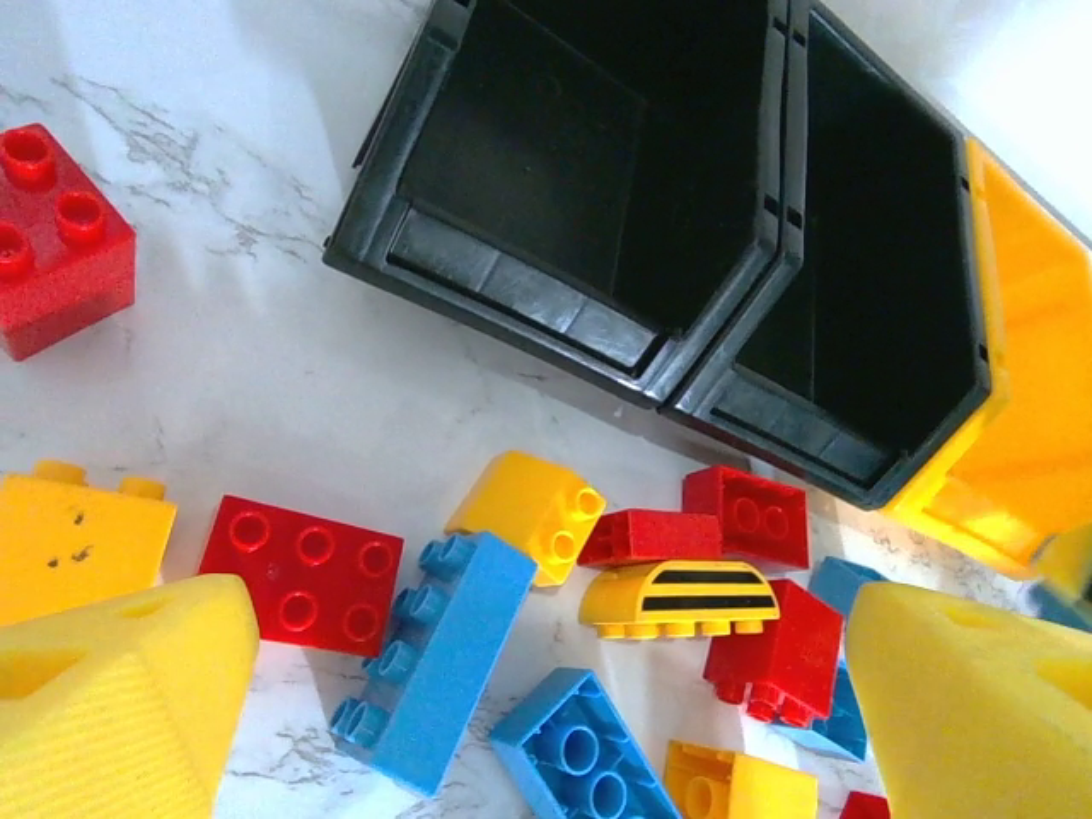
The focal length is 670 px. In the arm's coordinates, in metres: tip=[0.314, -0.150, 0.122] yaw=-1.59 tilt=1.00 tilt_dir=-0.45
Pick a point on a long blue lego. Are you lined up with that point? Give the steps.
Long blue lego: at (435, 657)
Where the gripper would land if lowered vertically: (356, 627)
Gap right in the picture ≈ 0.018 m
Gap up in the picture ≈ -0.007 m
Picture right, in the arm's axes = (cos(yaw), sin(yaw)) = (cos(-1.59), sin(-1.59)) = (-0.019, -1.000)
Picture up, in the arm's axes = (-sin(yaw), cos(yaw)) = (1.000, -0.019)
Move = gap right * picture right + gap up * picture up = 0.018 * (-0.019, -1.000) + (-0.007) * (1.000, -0.019) = (-0.007, -0.018) m
Target = tip + move = (0.314, -0.150) + (-0.007, -0.018) = (0.307, -0.168) m
Distance to move = sqrt((-0.007)^2 + (-0.018)^2) = 0.019 m
Lined up (within 0.02 m)? 0.019 < 0.02, so yes
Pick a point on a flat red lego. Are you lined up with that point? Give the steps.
Flat red lego: at (304, 574)
Where the gripper would land if lowered vertically: (356, 627)
Gap right in the picture ≈ -0.013 m
Gap up in the picture ≈ 0.012 m
Picture right, in the arm's axes = (cos(yaw), sin(yaw)) = (cos(-1.59), sin(-1.59)) = (-0.019, -1.000)
Picture up, in the arm's axes = (-sin(yaw), cos(yaw)) = (1.000, -0.019)
Move = gap right * picture right + gap up * picture up = -0.013 * (-0.019, -1.000) + 0.012 * (1.000, -0.019) = (0.012, 0.013) m
Target = tip + move = (0.314, -0.150) + (0.012, 0.013) = (0.326, -0.137) m
Distance to move = sqrt(0.012^2 + 0.013^2) = 0.018 m
Lined up (within 0.02 m)? 0.018 < 0.02, so yes
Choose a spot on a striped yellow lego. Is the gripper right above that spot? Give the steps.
Striped yellow lego: at (679, 598)
Where the gripper would land if lowered vertically: (356, 627)
Gap right in the picture ≈ 0.100 m
Gap up in the picture ≈ 0.011 m
Picture right, in the arm's axes = (cos(yaw), sin(yaw)) = (cos(-1.59), sin(-1.59)) = (-0.019, -1.000)
Picture up, in the arm's axes = (-sin(yaw), cos(yaw)) = (1.000, -0.019)
Move = gap right * picture right + gap up * picture up = 0.100 * (-0.019, -1.000) + 0.011 * (1.000, -0.019) = (0.009, -0.100) m
Target = tip + move = (0.314, -0.150) + (0.009, -0.100) = (0.323, -0.250) m
Distance to move = sqrt(0.009^2 + (-0.100)^2) = 0.100 m
Lined up (within 0.02 m)? 0.100 >= 0.02, so no
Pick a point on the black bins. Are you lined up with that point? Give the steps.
Black bins: at (579, 154)
Where the gripper would land if lowered vertically: (356, 627)
Gap right in the picture ≈ 0.080 m
Gap up in the picture ≈ 0.195 m
Picture right, in the arm's axes = (cos(yaw), sin(yaw)) = (cos(-1.59), sin(-1.59)) = (-0.019, -1.000)
Picture up, in the arm's axes = (-sin(yaw), cos(yaw)) = (1.000, -0.019)
Move = gap right * picture right + gap up * picture up = 0.080 * (-0.019, -1.000) + 0.195 * (1.000, -0.019) = (0.193, -0.084) m
Target = tip + move = (0.314, -0.150) + (0.193, -0.084) = (0.507, -0.234) m
Distance to move = sqrt(0.193^2 + (-0.084)^2) = 0.210 m
Lined up (within 0.02 m)? 0.210 >= 0.02, so no
